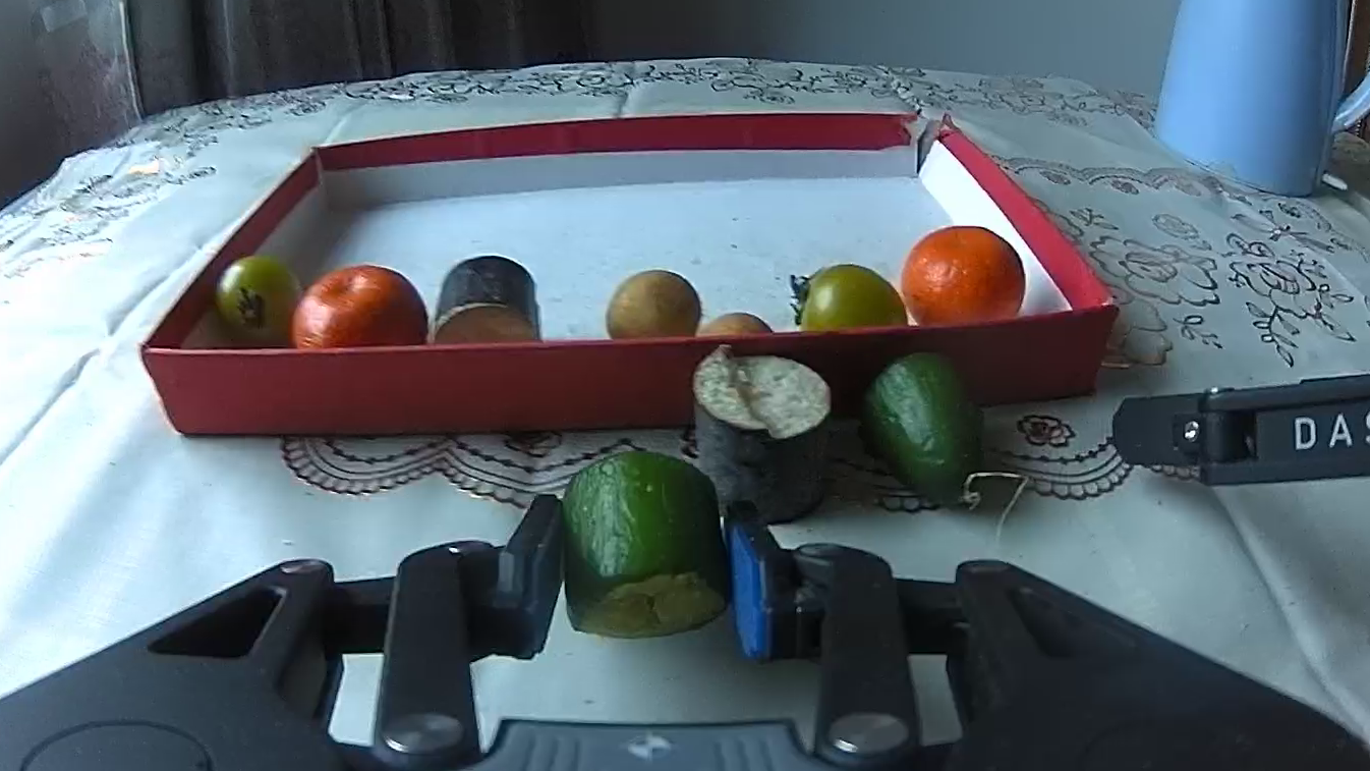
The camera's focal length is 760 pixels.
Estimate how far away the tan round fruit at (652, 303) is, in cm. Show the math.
Physical span: about 2.9 cm
Edges: (608, 305), (699, 301)
Apparent span = sqrt((699 - 608)^2 + (305 - 301)^2) = 91 px
Depth = focal length * physical span / apparent span = 760 * 2.9 / 91 = 24.2 cm
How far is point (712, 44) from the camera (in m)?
1.247
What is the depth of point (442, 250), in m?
0.323
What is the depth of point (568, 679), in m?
0.152
